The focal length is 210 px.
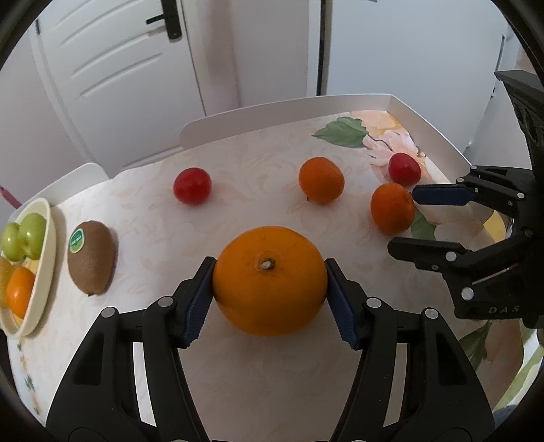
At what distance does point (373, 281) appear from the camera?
124 mm

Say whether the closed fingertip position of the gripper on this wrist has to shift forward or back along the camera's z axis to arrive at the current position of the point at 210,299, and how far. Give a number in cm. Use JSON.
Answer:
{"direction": "back", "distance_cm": 3.3}

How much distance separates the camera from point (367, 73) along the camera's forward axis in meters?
0.26

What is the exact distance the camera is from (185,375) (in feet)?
0.30

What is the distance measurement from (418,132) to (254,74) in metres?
0.52

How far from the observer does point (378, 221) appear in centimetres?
13.6

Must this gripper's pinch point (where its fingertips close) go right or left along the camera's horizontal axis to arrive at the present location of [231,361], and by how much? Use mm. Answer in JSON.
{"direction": "left", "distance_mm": 24}

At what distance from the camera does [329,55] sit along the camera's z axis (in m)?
0.23

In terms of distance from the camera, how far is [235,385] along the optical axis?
8.9 cm

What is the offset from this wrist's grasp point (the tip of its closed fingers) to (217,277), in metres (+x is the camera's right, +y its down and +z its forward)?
(-0.025, -0.002, -0.037)

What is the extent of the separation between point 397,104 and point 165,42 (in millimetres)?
956

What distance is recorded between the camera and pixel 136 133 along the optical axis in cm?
91.7

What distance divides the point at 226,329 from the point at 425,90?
0.54 metres

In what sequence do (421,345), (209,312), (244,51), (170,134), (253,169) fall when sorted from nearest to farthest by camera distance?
(421,345) < (209,312) < (253,169) < (244,51) < (170,134)

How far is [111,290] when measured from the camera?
122 mm

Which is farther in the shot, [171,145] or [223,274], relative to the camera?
[171,145]

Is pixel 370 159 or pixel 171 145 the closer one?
pixel 370 159

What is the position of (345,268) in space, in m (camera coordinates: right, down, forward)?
(0.050, 0.041, 0.131)

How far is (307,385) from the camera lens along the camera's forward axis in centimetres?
8.7

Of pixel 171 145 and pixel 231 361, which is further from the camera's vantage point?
pixel 171 145

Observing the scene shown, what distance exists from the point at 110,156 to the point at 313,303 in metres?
1.33

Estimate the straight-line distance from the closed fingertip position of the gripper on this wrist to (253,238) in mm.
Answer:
38

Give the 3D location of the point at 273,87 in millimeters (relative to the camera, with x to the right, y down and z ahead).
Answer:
(7, -271, 415)

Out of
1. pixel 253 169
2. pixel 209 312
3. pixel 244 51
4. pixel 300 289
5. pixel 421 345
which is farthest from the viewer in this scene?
pixel 244 51

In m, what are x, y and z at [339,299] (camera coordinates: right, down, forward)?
(0.030, 0.041, 0.083)

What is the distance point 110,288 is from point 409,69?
530mm

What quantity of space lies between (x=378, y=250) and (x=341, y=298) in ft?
0.24
